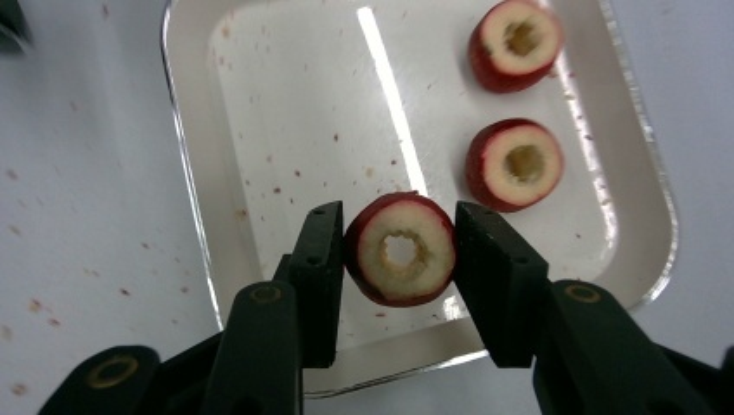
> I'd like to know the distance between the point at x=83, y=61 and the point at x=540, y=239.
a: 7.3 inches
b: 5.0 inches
a
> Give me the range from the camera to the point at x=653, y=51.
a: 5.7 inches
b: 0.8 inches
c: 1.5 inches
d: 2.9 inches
a
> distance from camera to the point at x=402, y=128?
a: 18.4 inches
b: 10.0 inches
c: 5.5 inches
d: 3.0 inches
c
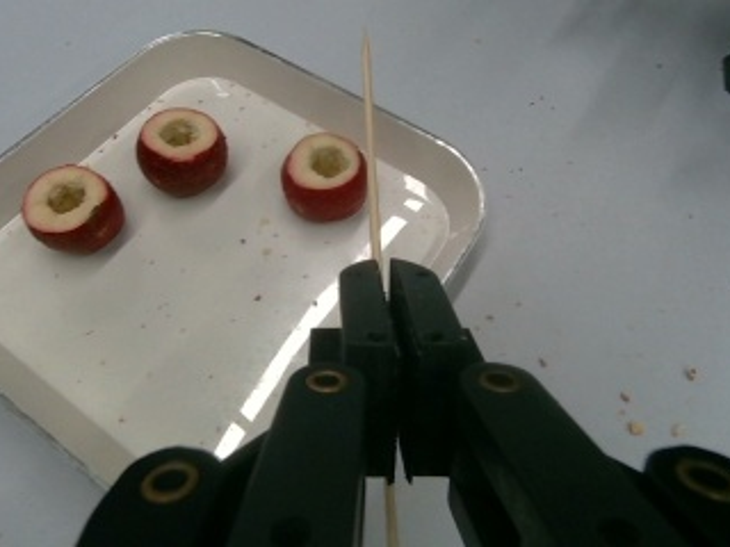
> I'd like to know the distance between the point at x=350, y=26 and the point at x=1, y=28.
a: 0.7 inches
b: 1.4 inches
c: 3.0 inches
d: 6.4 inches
d
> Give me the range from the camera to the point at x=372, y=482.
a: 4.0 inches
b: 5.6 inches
b
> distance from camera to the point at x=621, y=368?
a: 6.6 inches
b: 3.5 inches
a
